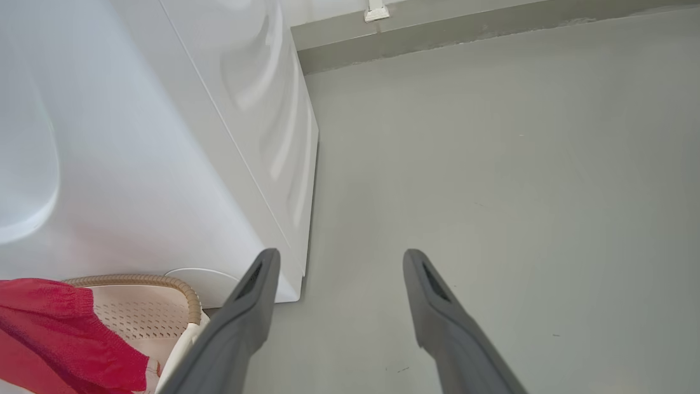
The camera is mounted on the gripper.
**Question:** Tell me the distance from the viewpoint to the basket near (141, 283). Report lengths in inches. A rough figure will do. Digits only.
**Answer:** 14

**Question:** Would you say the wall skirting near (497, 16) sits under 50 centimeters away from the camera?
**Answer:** No.

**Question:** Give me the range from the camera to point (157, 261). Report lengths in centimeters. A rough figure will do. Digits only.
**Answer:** 34

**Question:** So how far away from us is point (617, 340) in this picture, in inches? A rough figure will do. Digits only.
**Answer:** 14

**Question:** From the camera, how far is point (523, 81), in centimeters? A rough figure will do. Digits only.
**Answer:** 77

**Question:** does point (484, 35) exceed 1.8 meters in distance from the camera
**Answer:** No.

